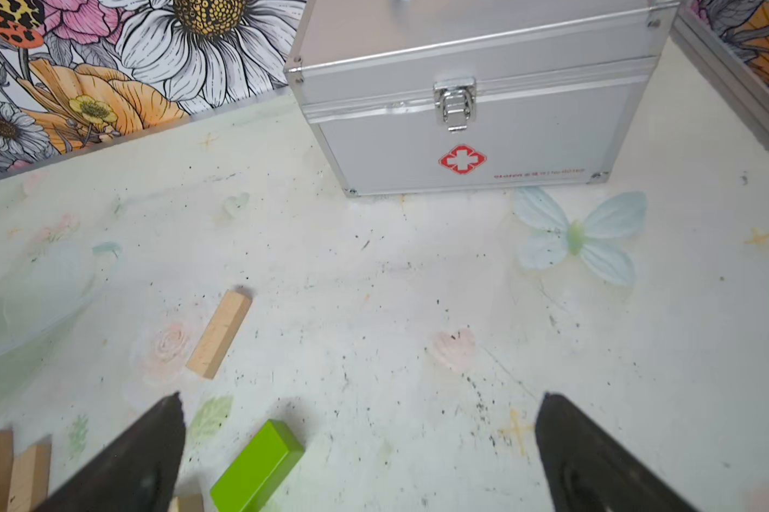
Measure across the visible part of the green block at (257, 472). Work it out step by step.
Real span ≈ 3.5 cm
Edge pixels: (238, 456), (276, 488)
Span in the image = √((276 - 238)² + (488 - 456)²) = 50 px
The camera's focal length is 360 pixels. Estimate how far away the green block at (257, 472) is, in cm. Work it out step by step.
Depth = focal length · real span / span in the image = 360 · 3.5 / 50 = 25.2 cm
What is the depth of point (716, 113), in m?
0.34
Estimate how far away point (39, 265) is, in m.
0.50
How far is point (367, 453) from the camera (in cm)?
27.6
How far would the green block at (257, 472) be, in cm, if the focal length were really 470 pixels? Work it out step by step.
Depth = focal length · real span / span in the image = 470 · 3.5 / 50 = 32.9 cm
